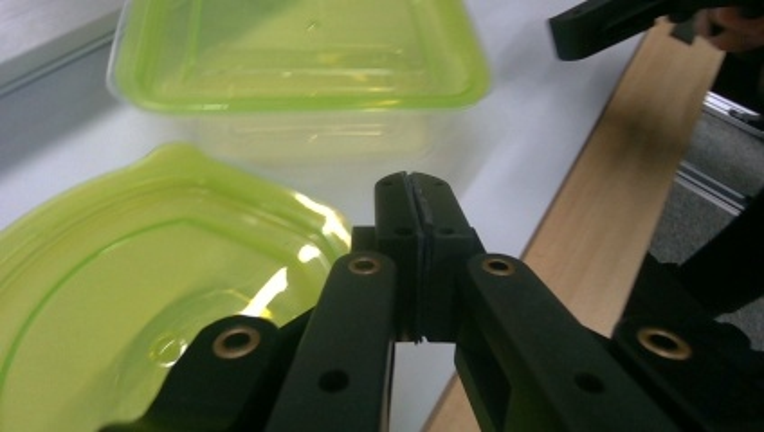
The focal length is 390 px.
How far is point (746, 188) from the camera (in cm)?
112.3
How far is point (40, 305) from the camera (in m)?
0.15
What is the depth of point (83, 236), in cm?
16.0
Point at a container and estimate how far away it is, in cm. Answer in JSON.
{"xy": [303, 78], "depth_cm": 22.8}
